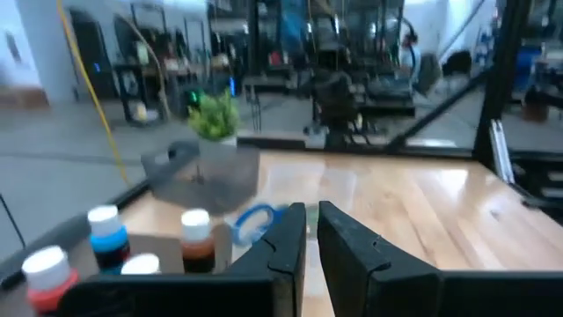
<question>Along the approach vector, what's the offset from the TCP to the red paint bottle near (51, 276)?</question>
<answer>approximately 82 mm</answer>
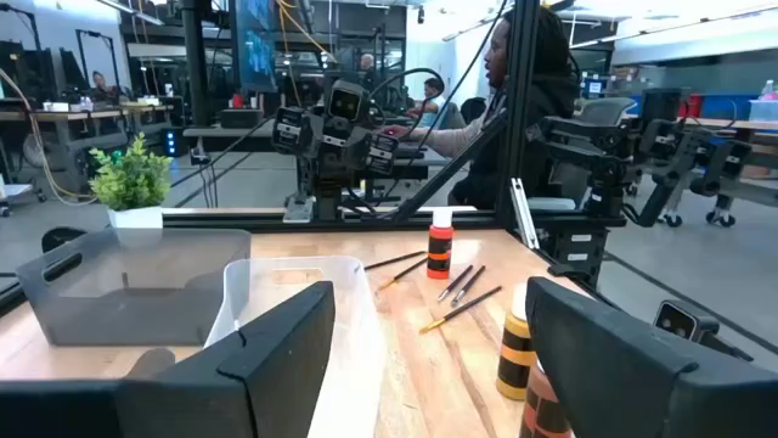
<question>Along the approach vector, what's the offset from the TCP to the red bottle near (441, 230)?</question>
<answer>approximately 420 mm</answer>
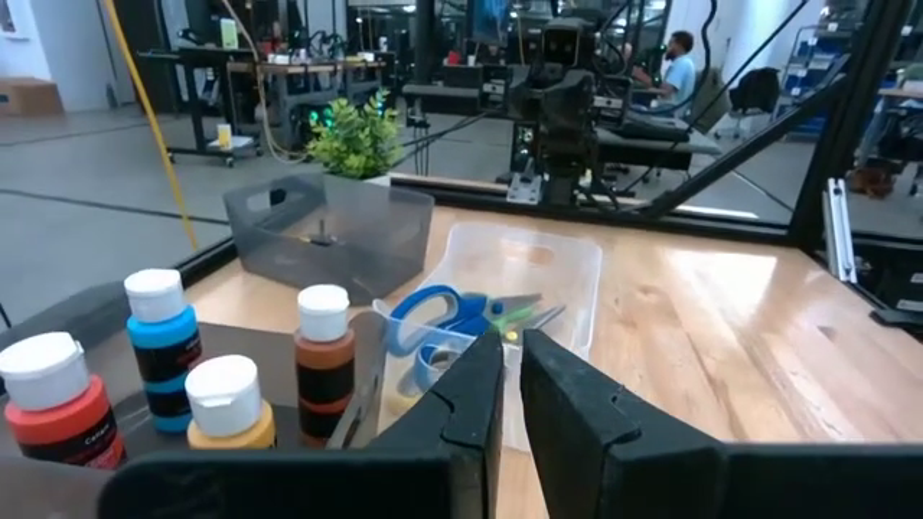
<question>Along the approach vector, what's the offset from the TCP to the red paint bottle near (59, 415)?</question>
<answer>approximately 68 mm</answer>
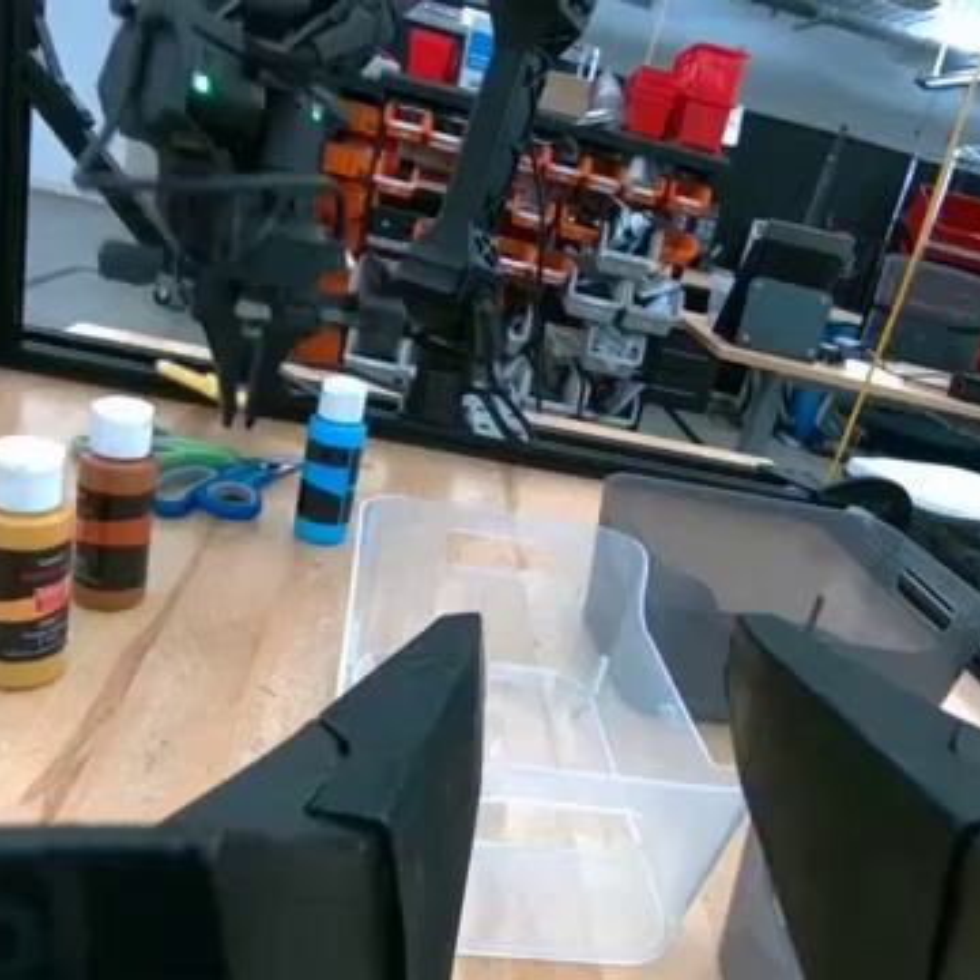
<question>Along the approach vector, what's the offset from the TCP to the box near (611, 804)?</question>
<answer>approximately 114 mm</answer>
